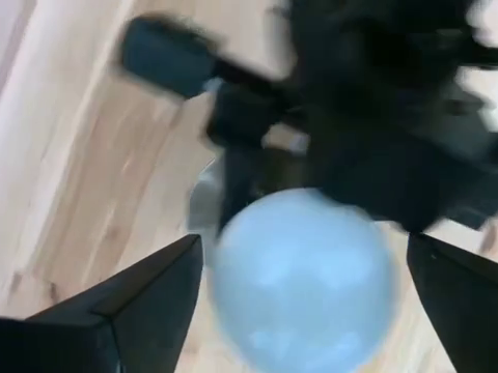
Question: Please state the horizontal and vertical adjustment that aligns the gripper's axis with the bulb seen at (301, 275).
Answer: left by 0.3 cm and down by 0.2 cm

